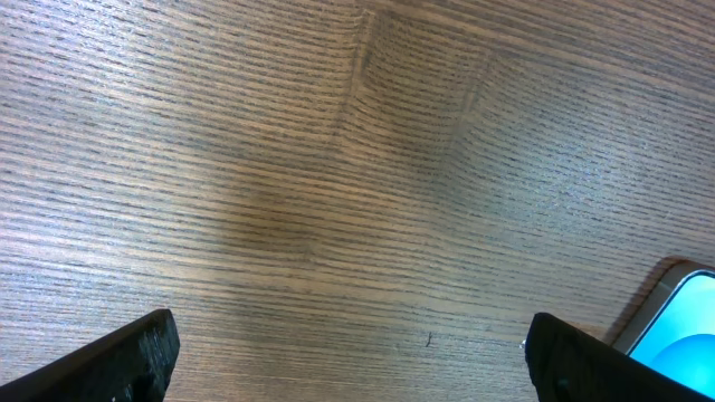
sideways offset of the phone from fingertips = right by 13.4 cm
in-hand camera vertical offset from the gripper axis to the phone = down by 4.9 cm
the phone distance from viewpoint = 15.5 cm
